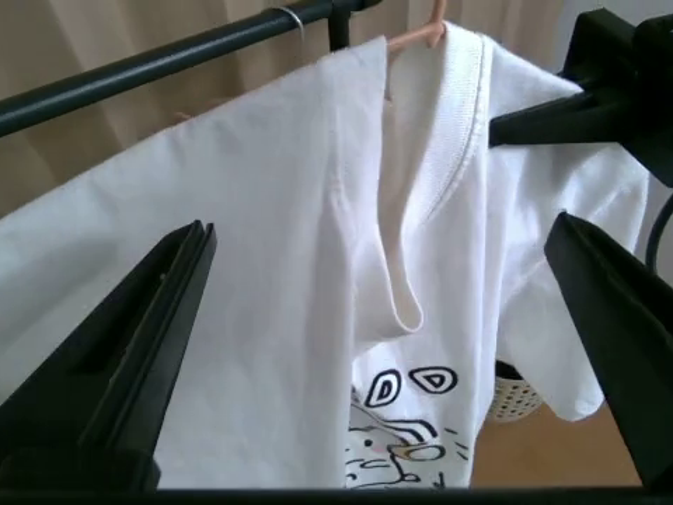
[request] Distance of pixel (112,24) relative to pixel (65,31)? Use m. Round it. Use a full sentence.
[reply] The actual distance between pixel (65,31) and pixel (112,24) is close to 0.05 m.
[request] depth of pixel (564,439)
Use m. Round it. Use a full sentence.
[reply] The range from the camera to pixel (564,439) is 1.31 m.
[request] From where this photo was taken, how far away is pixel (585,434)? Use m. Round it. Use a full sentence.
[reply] Looking through the camera, pixel (585,434) is about 1.31 m away.
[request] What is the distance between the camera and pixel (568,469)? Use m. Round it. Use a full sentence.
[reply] Seen from the camera, pixel (568,469) lies at a depth of 1.25 m.
